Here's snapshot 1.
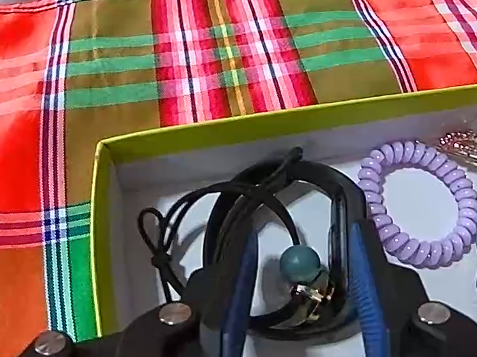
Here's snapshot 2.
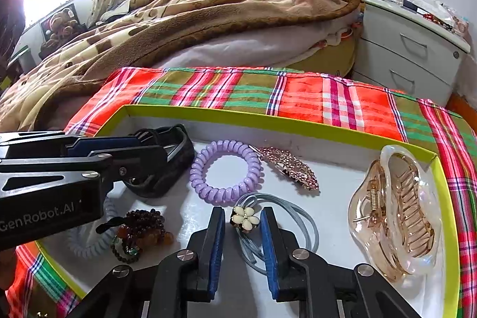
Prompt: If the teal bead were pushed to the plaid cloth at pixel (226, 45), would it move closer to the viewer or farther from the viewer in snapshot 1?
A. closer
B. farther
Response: B. farther

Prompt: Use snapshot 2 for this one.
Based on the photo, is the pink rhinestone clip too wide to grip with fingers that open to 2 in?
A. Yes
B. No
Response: B. No

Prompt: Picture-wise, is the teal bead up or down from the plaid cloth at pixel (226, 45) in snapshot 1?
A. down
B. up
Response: A. down

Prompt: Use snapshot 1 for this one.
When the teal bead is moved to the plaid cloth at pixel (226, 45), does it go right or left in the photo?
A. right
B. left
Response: B. left

